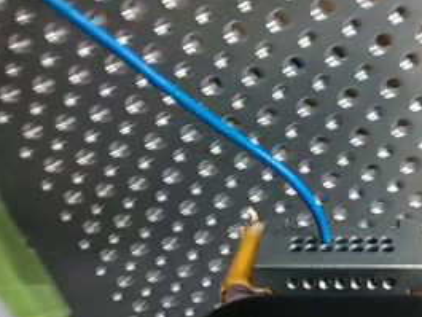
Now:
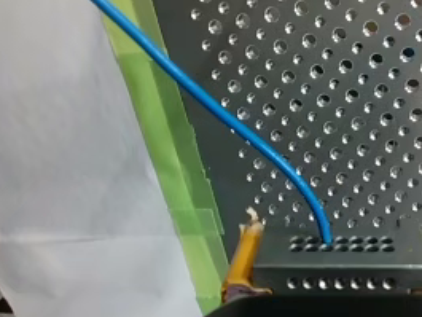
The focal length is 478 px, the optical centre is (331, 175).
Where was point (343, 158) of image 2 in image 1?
[198, 213]
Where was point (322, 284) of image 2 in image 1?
moved
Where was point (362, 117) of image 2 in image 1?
[211, 159]
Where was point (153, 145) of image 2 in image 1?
out of view
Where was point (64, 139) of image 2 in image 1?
out of view
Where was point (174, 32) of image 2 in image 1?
out of view
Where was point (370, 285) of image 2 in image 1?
moved
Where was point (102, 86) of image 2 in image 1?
out of view
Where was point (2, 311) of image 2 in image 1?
out of view
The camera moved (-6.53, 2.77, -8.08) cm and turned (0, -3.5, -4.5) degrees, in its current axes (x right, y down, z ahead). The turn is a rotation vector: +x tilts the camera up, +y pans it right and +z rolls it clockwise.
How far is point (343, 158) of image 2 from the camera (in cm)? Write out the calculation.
Match in image 1: (198, 213)
Lens distortion: small
Corrected for the turn = (198, 213) rotated by (0, 3.5, 4.5) degrees = (226, 203)
Shift in x = 226 - 343 = -117 px
Pixels from centre = 226 - 331 = -105 px
Depth = (focal length * move right - pixels from centre * move ahead) / shift = (478 * (-6.53) - (-105) * (-8.08)) / (-117) = (-3121.34 - 848.4) / (-117) = -3969.74 / (-117) = 33.9 cm
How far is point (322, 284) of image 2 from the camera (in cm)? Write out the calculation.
Match in image 1: it moved, so can't triangulate
Estimated depth ~ 11.0 cm
